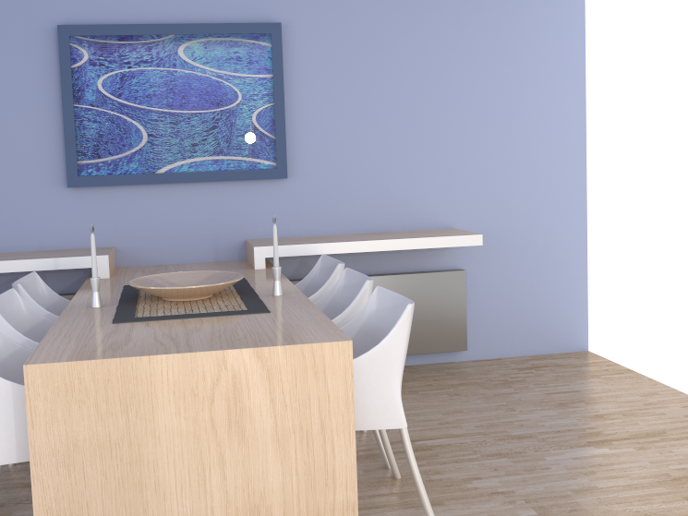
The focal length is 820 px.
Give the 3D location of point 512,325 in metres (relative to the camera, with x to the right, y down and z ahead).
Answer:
(1.07, 0.43, 5.26)

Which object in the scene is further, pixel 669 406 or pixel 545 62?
pixel 545 62

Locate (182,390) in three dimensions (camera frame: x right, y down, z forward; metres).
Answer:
(-0.50, 0.41, 2.51)

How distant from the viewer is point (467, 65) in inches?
197

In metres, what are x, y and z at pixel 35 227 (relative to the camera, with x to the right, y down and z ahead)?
(-1.75, -0.17, 4.59)

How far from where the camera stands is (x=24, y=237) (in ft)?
15.0

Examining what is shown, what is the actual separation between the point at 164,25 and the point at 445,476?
287 centimetres

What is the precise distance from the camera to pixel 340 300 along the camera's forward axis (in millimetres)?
3806

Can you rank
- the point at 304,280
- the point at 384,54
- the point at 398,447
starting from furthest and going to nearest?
the point at 384,54, the point at 304,280, the point at 398,447

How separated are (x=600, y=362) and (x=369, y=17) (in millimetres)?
2517

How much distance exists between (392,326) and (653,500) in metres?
1.14

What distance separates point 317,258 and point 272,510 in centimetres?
246

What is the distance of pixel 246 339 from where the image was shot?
267 centimetres

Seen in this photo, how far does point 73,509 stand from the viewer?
2.48 m

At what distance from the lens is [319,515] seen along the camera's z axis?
2651mm

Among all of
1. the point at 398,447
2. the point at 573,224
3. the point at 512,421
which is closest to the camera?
the point at 398,447

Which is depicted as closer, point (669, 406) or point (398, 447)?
point (398, 447)

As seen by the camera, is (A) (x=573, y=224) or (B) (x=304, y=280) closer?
(B) (x=304, y=280)

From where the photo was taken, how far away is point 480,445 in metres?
3.71

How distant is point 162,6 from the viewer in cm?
460

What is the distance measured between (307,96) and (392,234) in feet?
3.16

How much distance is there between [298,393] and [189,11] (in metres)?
2.85

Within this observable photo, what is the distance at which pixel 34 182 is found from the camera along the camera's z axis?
4558 millimetres
